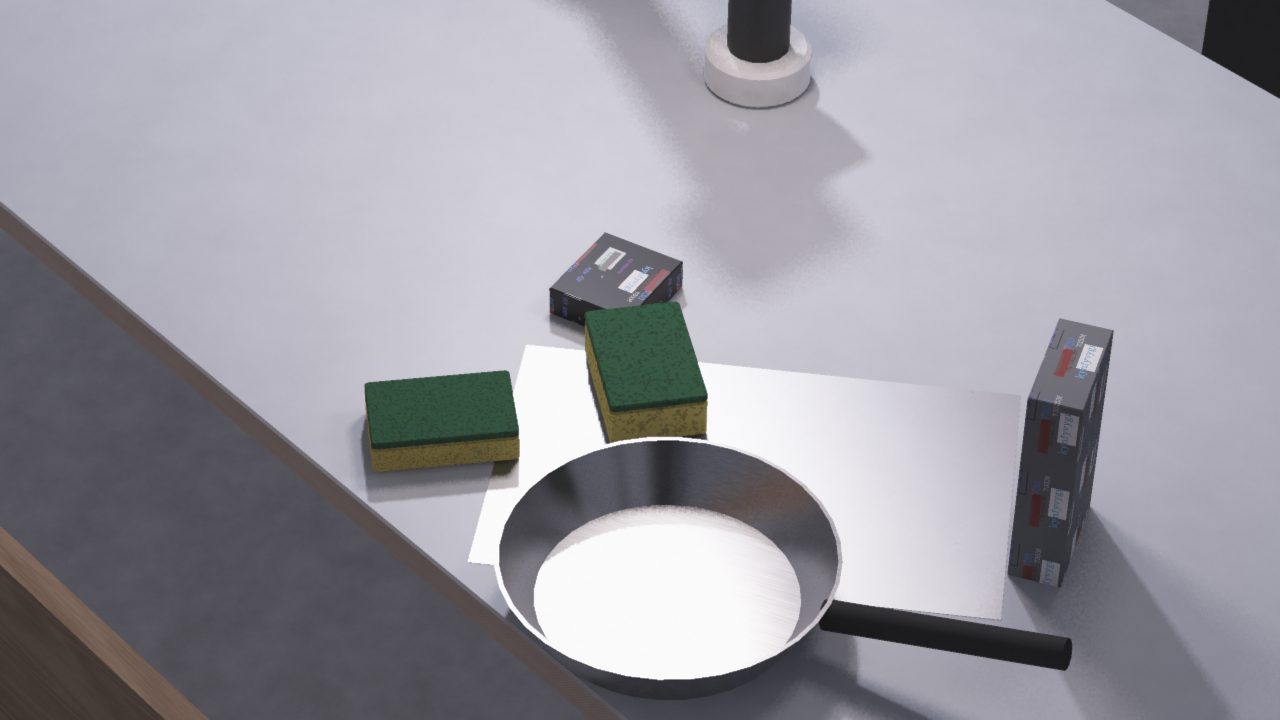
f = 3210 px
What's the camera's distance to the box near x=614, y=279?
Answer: 2.47 metres
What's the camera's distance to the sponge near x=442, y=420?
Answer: 2.33 metres
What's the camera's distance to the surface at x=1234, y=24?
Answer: 4.09 metres
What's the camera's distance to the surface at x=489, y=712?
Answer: 3.41 metres
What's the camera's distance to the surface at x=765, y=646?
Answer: 2.20 metres
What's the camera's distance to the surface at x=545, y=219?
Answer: 2.56 metres
